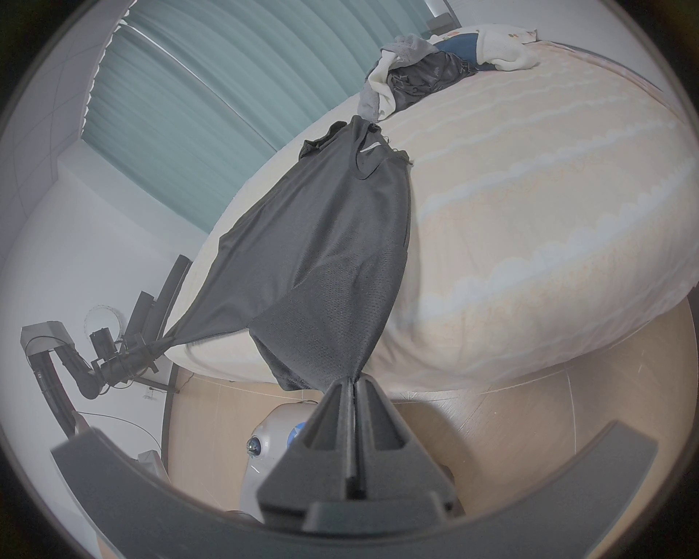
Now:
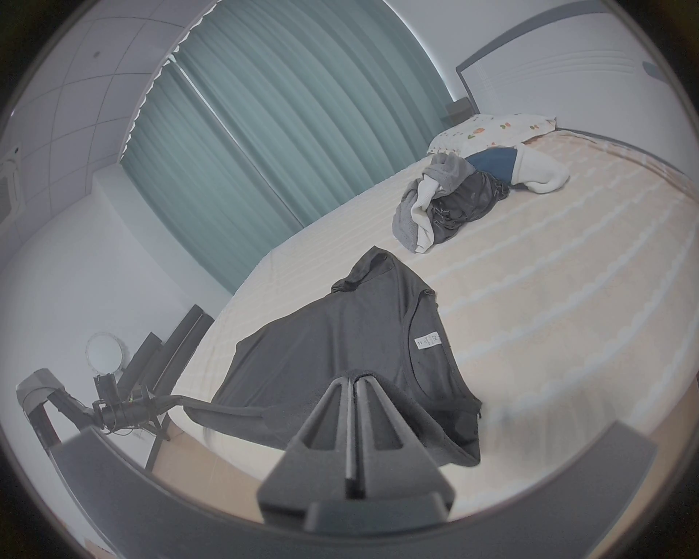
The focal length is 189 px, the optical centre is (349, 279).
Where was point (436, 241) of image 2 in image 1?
[398, 107]
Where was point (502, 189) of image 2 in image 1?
[469, 68]
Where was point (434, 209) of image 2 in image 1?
[393, 77]
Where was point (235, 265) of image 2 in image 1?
[213, 206]
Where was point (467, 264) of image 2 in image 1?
[426, 113]
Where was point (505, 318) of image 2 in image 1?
[461, 132]
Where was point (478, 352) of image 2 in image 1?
[434, 156]
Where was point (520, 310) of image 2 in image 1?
[477, 125]
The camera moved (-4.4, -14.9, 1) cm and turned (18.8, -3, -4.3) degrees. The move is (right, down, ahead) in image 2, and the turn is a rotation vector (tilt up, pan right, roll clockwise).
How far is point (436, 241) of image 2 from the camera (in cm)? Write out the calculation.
In image 1: (398, 107)
Lens distortion: too large to triangulate
Depth by eye ~ 37.7 cm
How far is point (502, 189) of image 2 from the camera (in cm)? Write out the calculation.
In image 1: (469, 68)
Lens distortion: too large to triangulate
Depth by eye ~ 34.5 cm
